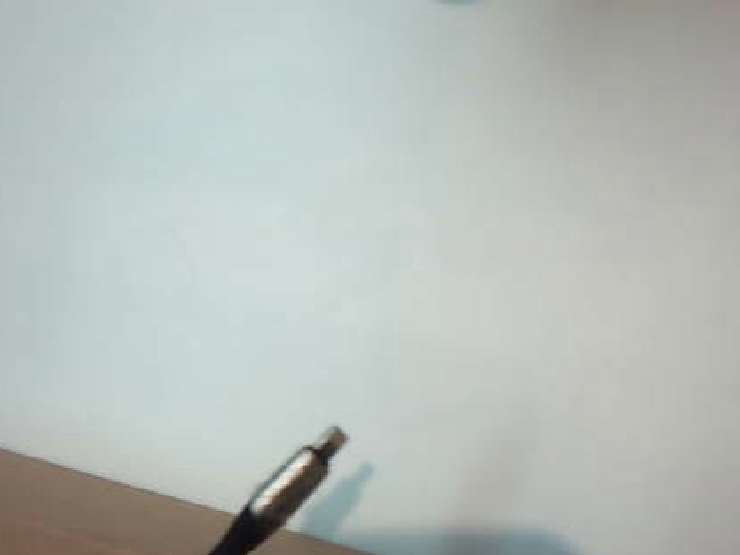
Point column 707, row 387 — depth? Answer in cm.
About 21.5 centimetres.
Point column 662, row 424 — depth? Answer in cm.
About 21.6 centimetres.
Point column 258, row 176 — depth? Answer in cm.
About 26.3 centimetres.
Point column 0, row 98 — depth? Answer in cm.
About 29.8 centimetres.
